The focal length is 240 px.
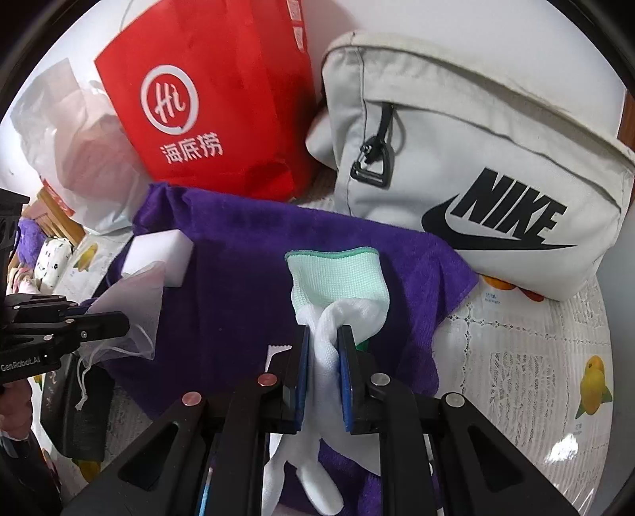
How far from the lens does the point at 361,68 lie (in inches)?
5.27

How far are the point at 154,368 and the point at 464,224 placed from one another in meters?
0.284

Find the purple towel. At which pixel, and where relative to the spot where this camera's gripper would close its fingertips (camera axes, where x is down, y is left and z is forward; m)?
[238,286], offset (-0.022, 0.077, 0.082)

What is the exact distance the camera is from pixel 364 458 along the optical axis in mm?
86

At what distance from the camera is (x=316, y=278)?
0.555 ft

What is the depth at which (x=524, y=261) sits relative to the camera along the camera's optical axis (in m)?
0.149

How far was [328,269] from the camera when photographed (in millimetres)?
173

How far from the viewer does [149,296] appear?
0.141 m

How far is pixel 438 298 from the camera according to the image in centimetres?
15.3

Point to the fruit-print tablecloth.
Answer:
[536,377]

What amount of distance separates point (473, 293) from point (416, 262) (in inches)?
2.66

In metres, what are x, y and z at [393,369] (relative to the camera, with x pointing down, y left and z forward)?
(0.066, -0.047, 0.149)

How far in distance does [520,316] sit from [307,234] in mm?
212

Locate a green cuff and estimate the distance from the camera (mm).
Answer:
(337, 278), 167 mm

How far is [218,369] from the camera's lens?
16.7cm

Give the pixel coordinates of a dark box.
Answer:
[79, 417]

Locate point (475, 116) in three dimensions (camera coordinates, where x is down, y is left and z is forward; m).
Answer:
(-0.102, -0.102, 0.115)

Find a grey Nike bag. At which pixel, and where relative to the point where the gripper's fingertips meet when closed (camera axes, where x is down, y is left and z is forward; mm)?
(476,167), offset (-105, -101, 0)

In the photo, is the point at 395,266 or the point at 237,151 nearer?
the point at 395,266

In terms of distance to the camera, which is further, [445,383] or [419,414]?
[445,383]

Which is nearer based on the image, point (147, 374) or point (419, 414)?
point (419, 414)

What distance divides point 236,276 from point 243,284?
0.012 m
